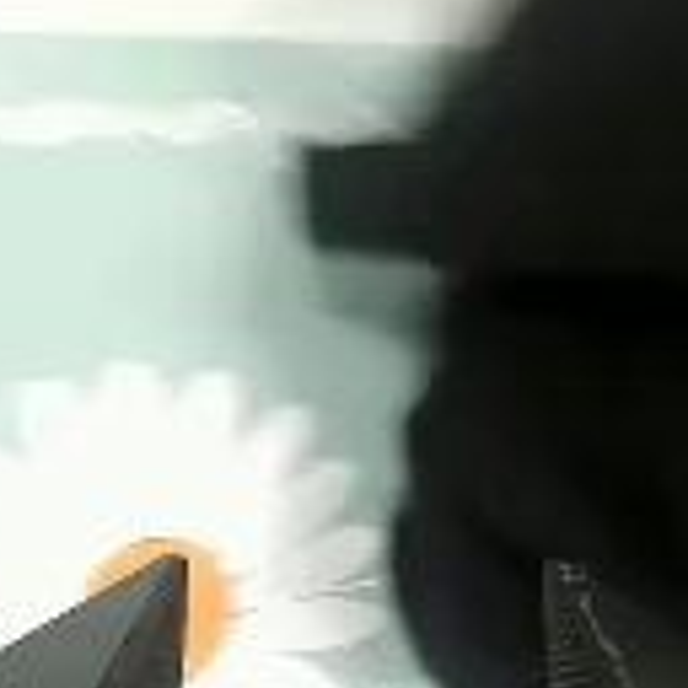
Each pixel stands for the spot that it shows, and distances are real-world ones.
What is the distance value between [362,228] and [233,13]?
59 mm

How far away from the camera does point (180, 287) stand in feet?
0.992

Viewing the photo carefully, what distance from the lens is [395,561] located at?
0.330m

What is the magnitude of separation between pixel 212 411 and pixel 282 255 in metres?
0.041

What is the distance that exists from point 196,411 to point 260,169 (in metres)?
0.059

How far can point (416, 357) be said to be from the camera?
1.080 feet

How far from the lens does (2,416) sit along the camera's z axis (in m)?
0.287

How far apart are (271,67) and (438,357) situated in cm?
8.1

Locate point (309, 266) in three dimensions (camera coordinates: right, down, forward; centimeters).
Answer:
(-0.8, -1.9, 31.5)

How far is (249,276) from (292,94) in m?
0.044

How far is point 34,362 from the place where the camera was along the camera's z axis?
290 mm

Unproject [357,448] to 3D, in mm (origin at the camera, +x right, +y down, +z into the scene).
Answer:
(3, 26, 323)

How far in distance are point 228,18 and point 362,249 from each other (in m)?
0.063

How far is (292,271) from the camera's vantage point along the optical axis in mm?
314

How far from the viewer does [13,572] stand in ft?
0.954

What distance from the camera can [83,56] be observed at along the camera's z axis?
28.8 cm

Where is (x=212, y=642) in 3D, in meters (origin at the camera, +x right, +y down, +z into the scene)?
(-0.032, 0.072, 0.310)

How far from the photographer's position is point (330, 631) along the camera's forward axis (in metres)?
0.323
